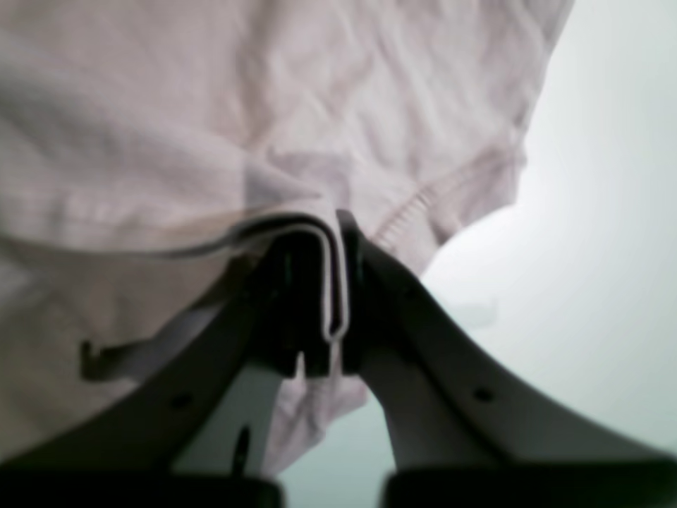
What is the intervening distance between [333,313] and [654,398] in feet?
0.926

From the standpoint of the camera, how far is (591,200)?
240mm

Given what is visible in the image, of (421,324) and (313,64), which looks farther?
(313,64)

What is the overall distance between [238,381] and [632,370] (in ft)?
0.940

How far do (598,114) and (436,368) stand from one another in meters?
0.251

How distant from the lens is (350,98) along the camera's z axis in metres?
0.181

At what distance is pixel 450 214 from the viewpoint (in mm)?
201

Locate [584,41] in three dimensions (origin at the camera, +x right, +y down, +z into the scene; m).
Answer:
(0.149, -0.129, 0.237)

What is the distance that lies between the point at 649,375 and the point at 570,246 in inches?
4.41

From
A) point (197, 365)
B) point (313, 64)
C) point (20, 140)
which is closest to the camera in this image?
point (197, 365)

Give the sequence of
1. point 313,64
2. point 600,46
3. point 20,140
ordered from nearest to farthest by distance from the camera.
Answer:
point 20,140
point 313,64
point 600,46

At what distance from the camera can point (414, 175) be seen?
0.194 meters

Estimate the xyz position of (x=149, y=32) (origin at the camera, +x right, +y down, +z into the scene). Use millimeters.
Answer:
(-76, -88, 152)

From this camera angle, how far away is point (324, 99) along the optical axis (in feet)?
0.577

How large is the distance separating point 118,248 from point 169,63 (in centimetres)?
8.0

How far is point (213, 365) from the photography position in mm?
65

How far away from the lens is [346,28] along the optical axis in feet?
0.595

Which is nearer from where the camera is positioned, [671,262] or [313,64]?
[313,64]

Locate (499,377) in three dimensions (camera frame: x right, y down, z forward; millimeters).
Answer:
(25, 19, 62)

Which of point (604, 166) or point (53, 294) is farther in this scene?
point (604, 166)

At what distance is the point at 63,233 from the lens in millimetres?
124

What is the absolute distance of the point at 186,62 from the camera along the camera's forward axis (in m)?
0.157

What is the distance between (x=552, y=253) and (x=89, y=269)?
23.3cm
